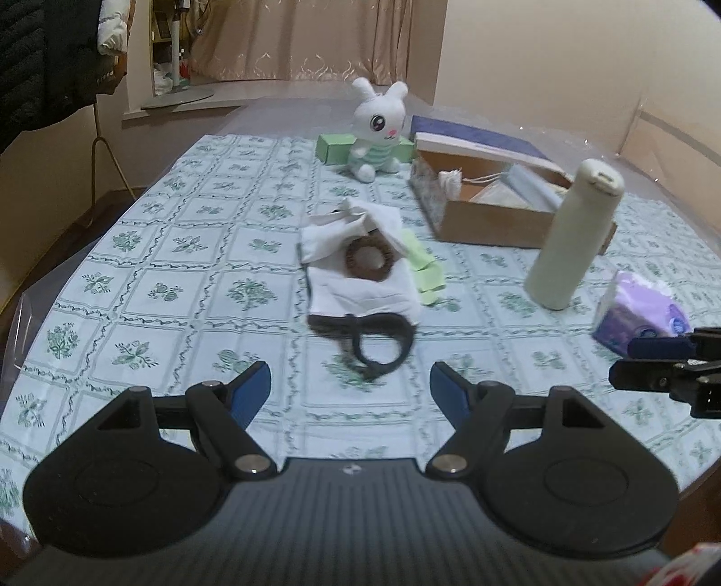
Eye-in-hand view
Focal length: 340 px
Which sits closer to the camera, the white plush rabbit at (379, 119) or the cardboard box at (456, 220), in this frame?
the cardboard box
The white cloth at (339, 294) — how wide is it in reality, in centimeters?
About 11.1 cm, judging by the image.
Which one is more distant from the lens: the light green cloth at (426, 269) or the white cloth at (339, 294)?
It would be the light green cloth.
